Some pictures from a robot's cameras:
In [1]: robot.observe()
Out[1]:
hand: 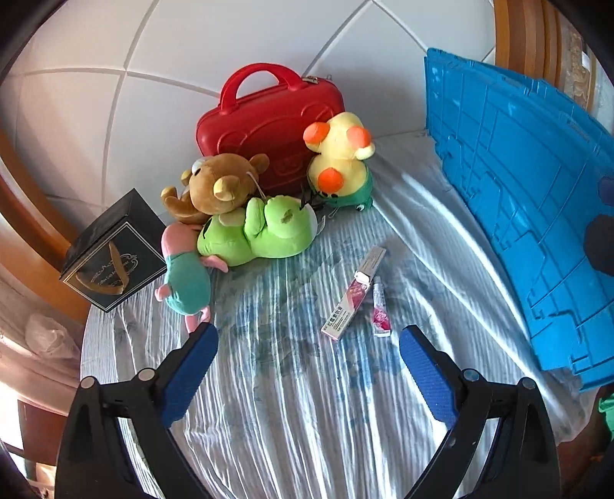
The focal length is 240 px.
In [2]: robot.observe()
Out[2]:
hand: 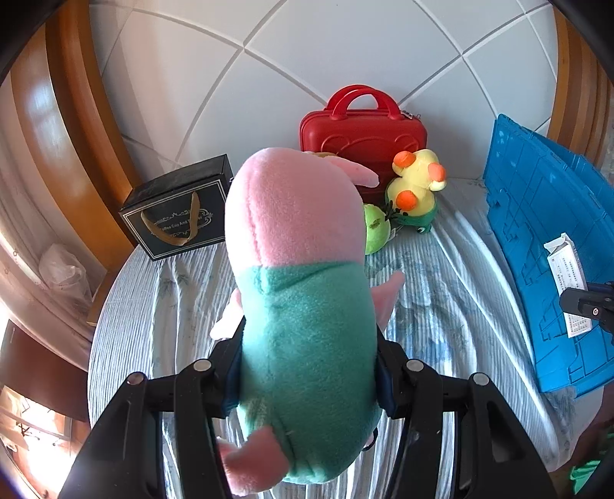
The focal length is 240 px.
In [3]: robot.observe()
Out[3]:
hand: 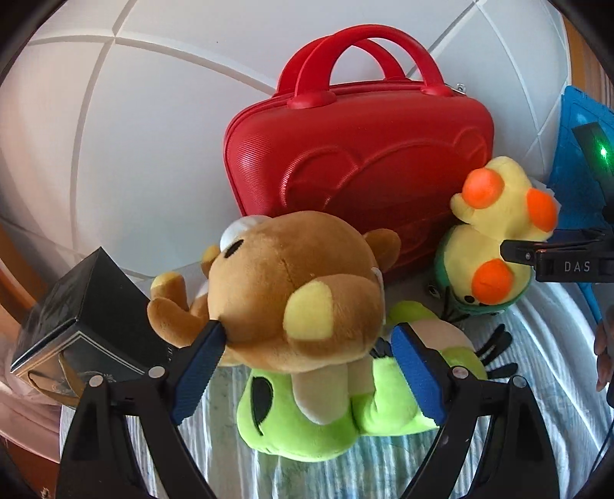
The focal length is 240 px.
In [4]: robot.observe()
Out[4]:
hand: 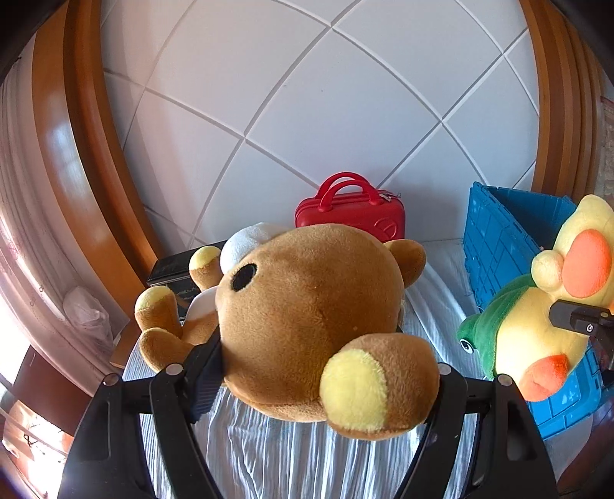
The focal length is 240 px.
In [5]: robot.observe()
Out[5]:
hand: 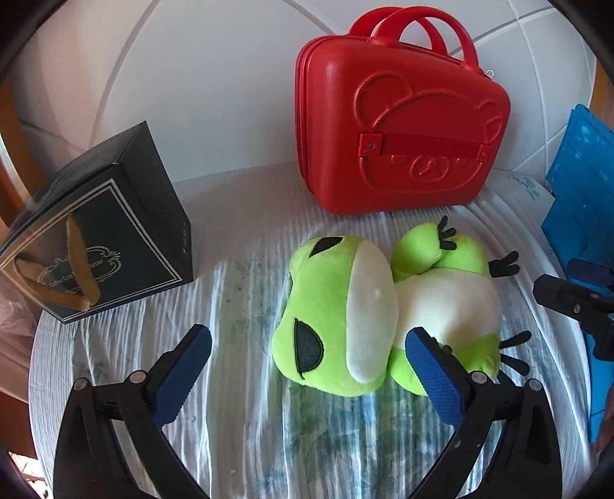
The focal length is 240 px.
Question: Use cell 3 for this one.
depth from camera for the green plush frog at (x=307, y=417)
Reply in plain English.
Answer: The distance from the camera to the green plush frog at (x=307, y=417) is 12.7 cm.

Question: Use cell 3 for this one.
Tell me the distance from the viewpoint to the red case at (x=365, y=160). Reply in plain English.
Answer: The range from the camera to the red case at (x=365, y=160) is 16.4 cm.

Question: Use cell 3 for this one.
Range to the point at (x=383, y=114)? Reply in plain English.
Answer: Along the camera's viewing axis, the point at (x=383, y=114) is 15.1 cm out.

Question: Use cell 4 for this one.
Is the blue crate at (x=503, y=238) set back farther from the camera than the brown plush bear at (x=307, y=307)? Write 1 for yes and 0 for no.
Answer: 1

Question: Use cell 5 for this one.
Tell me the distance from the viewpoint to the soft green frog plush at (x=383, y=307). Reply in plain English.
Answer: Judging by eye, the soft green frog plush at (x=383, y=307) is 15.7 cm from the camera.

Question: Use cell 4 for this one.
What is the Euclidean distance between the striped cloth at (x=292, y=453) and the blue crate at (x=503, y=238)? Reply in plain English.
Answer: Between the striped cloth at (x=292, y=453) and the blue crate at (x=503, y=238), the distance is 58.4 cm.

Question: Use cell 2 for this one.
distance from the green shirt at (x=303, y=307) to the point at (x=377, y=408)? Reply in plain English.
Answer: The straight-line distance between the green shirt at (x=303, y=307) and the point at (x=377, y=408) is 5.3 cm.

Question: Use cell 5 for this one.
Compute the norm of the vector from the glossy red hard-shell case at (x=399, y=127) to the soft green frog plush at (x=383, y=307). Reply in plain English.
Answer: Going straight from the glossy red hard-shell case at (x=399, y=127) to the soft green frog plush at (x=383, y=307) covers 18.2 cm.

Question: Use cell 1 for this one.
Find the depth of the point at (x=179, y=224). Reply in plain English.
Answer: The point at (x=179, y=224) is at a depth of 39.1 cm.

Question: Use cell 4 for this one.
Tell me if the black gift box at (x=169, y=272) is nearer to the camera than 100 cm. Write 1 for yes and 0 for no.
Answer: 1

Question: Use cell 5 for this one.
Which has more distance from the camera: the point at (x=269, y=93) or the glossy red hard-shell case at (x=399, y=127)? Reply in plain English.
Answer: Seen from the camera, of the glossy red hard-shell case at (x=399, y=127) and the point at (x=269, y=93) the further one is the point at (x=269, y=93).

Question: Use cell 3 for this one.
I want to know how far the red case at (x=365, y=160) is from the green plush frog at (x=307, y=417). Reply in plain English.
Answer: The distance separating the red case at (x=365, y=160) and the green plush frog at (x=307, y=417) is roughly 18.5 cm.

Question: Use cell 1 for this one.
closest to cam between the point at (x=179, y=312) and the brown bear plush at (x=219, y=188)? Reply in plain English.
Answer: Of the two, the point at (x=179, y=312) and the brown bear plush at (x=219, y=188), the one nearest the camera is the brown bear plush at (x=219, y=188).

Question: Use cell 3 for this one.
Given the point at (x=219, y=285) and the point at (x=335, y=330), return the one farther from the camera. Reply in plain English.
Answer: As for the point at (x=219, y=285) and the point at (x=335, y=330), the farther away is the point at (x=219, y=285).

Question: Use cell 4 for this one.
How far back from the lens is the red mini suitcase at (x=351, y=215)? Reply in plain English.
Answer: The distance between the lens and the red mini suitcase at (x=351, y=215) is 57.2 cm.

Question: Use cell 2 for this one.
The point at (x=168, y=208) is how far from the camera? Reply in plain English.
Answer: The z-distance from the camera to the point at (x=168, y=208) is 44.9 cm.

